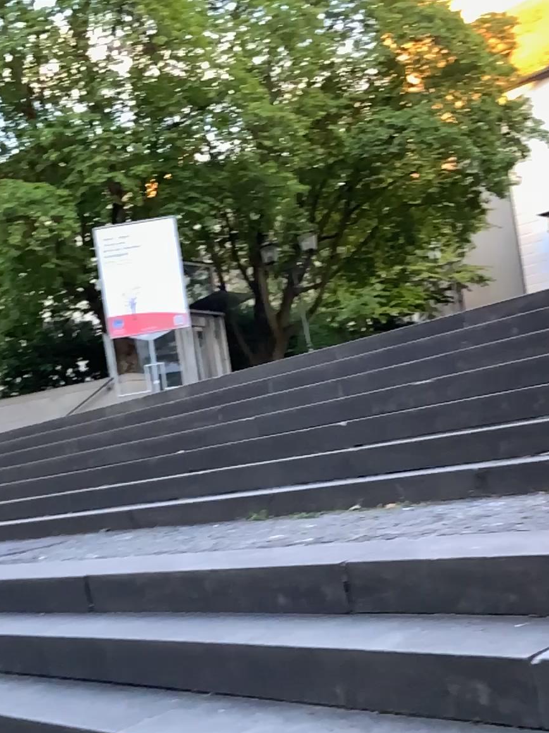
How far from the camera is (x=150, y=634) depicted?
3.02 meters

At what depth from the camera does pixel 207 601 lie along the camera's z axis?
3.13 m

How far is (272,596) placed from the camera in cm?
292

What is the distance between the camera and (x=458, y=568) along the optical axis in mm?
2509

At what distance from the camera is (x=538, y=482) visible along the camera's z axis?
384 cm

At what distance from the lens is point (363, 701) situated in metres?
2.26

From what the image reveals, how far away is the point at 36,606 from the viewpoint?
3.85m

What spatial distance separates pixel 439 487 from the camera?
4436 millimetres

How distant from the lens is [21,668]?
341 cm

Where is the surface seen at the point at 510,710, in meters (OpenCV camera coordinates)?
(0.47, 0.69, 1.99)
